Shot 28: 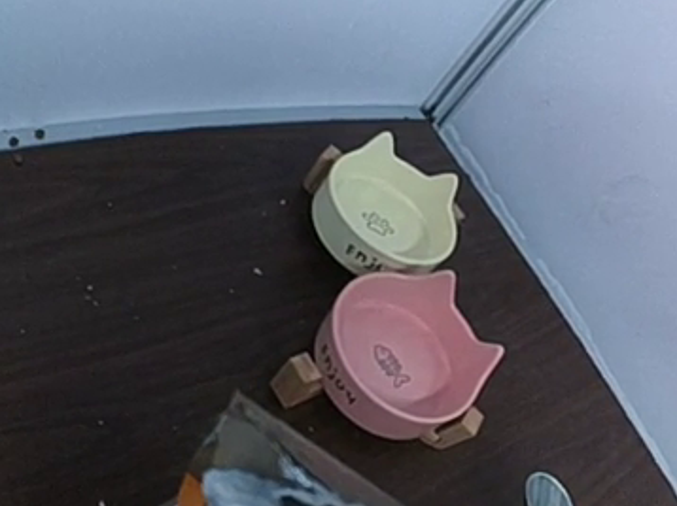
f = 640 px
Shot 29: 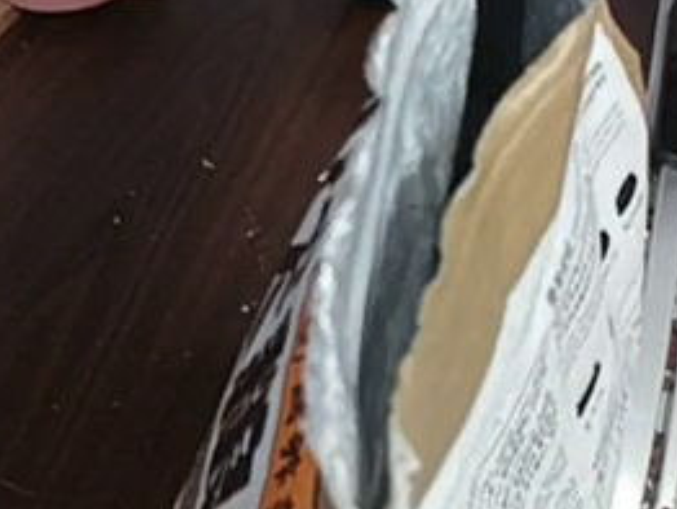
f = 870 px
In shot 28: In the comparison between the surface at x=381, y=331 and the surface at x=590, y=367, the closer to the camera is the surface at x=381, y=331.
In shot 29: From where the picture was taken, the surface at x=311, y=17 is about 0.601 m away.
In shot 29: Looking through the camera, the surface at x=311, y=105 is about 0.547 m away.
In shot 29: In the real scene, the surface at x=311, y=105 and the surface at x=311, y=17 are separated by 0.091 m, point to point.
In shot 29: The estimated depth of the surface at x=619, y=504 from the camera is 0.413 m.
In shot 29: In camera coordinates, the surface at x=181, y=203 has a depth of 0.488 m.
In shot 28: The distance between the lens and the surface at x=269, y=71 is 0.618 m.
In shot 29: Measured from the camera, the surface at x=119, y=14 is 0.576 m away.
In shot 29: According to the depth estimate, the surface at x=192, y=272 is 0.462 m from the camera.
